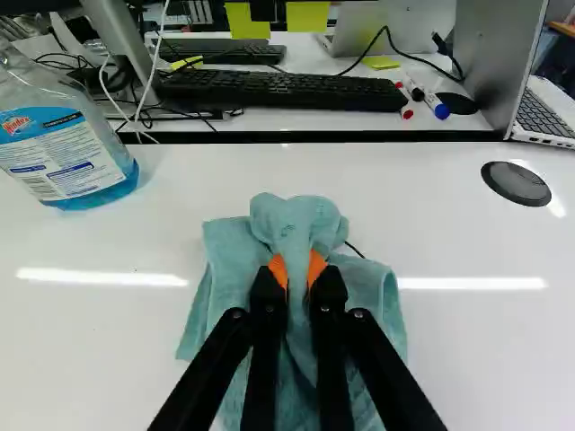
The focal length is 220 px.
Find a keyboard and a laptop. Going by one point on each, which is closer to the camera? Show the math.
Keyboard: pixel (212, 89), depth ≈ 36.7 cm
Laptop: pixel (411, 20), depth ≈ 49.8 cm
Compare the depths: 36.7 < 49.8
Answer: keyboard
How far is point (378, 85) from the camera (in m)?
0.403
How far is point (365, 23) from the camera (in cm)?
49.3
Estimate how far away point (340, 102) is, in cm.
37.9
